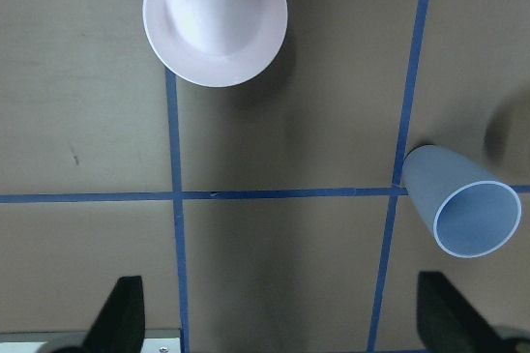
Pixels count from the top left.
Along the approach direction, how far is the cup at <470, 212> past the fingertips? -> 26.8 centimeters.
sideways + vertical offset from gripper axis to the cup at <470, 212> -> You'd move 20.5 centimeters to the right and 5.9 centimeters down.
